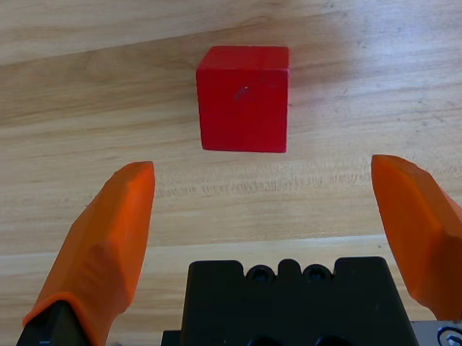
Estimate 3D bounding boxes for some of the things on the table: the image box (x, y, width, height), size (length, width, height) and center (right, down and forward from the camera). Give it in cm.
red cube: [196, 46, 93, 107], [3.8, 3.7, 5.0], [0.8, -3.8, 17.8] cm

